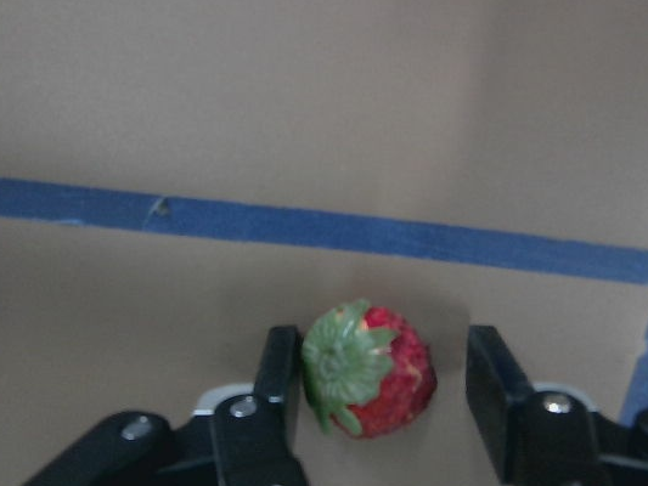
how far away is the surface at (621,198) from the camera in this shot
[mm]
The distance from the camera to the surface at (621,198) is 144mm.
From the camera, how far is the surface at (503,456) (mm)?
The surface at (503,456) appears at a camera distance of 120mm.
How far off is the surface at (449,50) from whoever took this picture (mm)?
Measured from the camera, the surface at (449,50) is 132mm away.
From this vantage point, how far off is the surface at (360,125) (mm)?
From the lens, the surface at (360,125) is about 136mm away.
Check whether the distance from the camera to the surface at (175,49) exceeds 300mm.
no
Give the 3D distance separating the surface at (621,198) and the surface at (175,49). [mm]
The distance of the surface at (621,198) from the surface at (175,49) is about 116mm.
